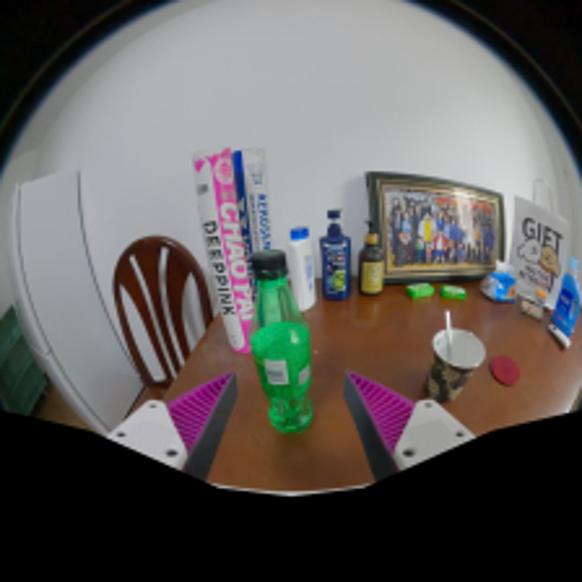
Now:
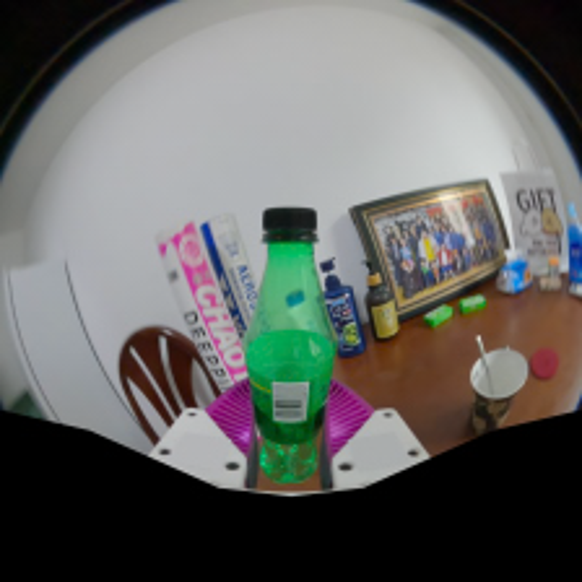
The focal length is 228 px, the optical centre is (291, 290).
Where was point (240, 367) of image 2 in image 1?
[241, 279]
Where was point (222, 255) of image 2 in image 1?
[246, 182]
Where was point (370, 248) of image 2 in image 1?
[375, 211]
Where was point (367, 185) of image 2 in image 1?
[388, 158]
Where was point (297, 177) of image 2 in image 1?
[326, 132]
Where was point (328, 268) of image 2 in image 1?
[334, 216]
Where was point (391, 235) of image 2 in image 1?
[397, 206]
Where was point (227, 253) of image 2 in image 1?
[251, 180]
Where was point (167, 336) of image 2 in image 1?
[170, 247]
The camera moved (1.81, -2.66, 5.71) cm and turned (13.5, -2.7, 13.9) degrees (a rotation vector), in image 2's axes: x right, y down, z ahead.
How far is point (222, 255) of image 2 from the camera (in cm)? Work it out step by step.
Match in image 1: (246, 182)
Lens distortion: too large to triangulate
Depth ≈ 37.8 cm
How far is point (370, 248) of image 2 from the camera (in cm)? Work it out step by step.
Match in image 1: (375, 211)
Lens distortion: too large to triangulate
Depth ≈ 58.6 cm
